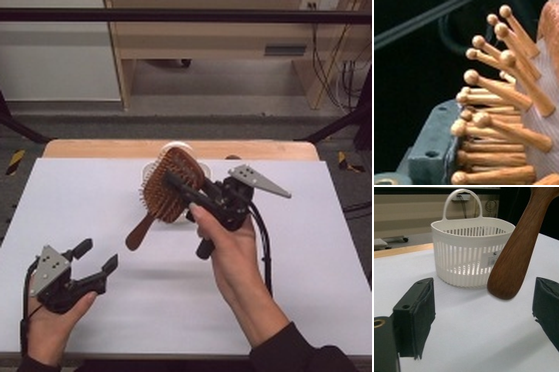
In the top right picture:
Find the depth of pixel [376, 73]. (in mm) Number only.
1325
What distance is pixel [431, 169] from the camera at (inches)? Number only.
3.3
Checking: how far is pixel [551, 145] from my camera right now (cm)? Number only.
8.4
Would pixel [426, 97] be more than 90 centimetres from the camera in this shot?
yes
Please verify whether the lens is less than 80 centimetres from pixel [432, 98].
no
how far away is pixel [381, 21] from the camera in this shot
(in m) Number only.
1.337
